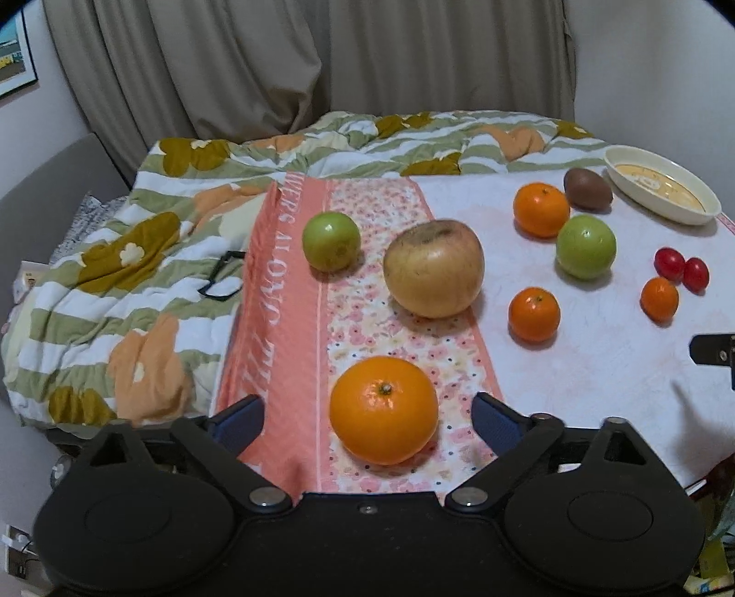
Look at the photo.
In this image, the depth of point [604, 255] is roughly 8.8 inches.
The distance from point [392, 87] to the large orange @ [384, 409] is 59.4 inches.
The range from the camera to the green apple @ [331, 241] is 10.9 inches.
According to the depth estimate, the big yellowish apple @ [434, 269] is 8.3 inches from the camera.
